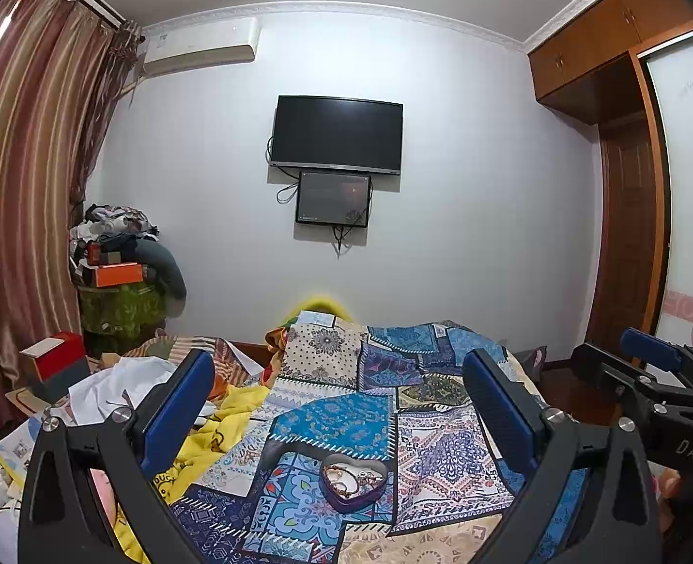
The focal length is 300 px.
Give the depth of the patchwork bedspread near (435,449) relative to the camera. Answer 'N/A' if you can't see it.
0.43 m
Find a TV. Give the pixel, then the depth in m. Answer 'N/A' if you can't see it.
(338,134), 1.51 m
